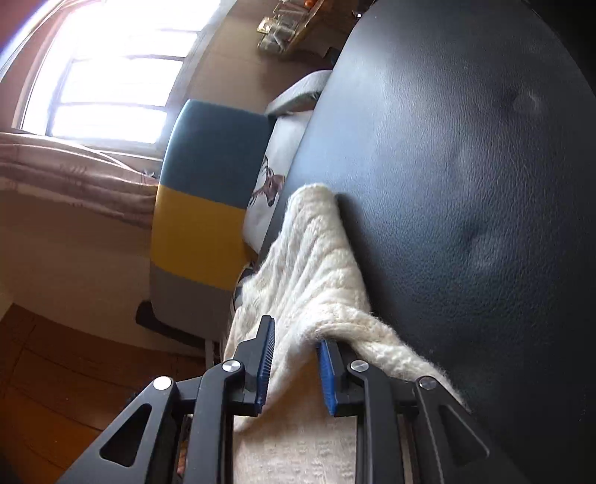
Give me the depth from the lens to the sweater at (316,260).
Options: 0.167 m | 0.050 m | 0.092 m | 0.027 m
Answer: 0.167 m
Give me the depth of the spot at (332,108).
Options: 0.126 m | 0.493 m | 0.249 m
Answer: 0.249 m
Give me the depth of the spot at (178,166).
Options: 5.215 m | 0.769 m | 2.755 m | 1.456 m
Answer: 0.769 m
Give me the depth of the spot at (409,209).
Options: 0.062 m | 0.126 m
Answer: 0.126 m
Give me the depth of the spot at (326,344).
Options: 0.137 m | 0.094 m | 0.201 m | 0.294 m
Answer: 0.094 m
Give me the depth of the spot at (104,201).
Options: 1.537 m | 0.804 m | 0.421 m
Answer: 0.804 m
